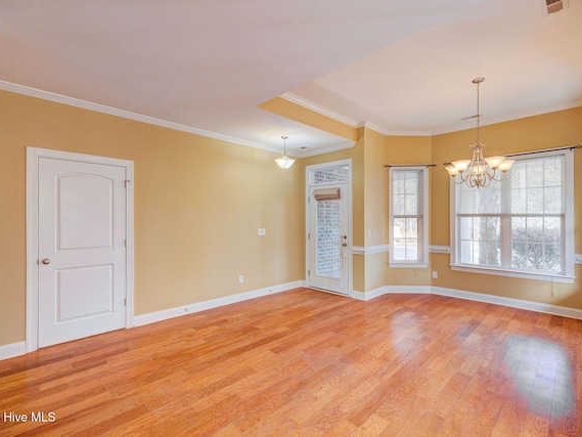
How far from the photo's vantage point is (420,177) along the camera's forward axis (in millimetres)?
5335

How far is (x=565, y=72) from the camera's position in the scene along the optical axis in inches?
125

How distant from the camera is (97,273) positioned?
345cm

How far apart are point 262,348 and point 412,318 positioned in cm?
218

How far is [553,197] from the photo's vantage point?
4172mm

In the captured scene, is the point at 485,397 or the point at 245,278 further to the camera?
the point at 245,278

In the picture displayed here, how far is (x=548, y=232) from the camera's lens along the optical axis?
4.22 meters

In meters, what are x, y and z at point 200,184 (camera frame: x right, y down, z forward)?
(-1.39, -0.52, 4.38)

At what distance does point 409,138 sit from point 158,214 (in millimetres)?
4552

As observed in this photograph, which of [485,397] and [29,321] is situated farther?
[29,321]

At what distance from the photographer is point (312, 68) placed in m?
2.66

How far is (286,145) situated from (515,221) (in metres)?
3.93

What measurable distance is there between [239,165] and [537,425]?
4546 millimetres

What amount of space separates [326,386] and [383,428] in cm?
57

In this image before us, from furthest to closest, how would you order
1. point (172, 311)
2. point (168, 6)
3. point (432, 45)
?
point (172, 311) → point (432, 45) → point (168, 6)

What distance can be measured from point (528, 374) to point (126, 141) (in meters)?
5.02

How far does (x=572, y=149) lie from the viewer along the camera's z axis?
13.0 ft

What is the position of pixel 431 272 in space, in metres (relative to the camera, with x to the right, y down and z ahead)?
(2.60, 1.01, 5.30)

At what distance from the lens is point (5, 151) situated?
287cm

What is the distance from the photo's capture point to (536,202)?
432cm

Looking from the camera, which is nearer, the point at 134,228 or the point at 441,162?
the point at 134,228

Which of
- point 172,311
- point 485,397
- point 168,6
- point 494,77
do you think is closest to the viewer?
point 168,6

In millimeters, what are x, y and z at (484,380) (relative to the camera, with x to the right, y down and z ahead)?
(1678, 1405, 2483)
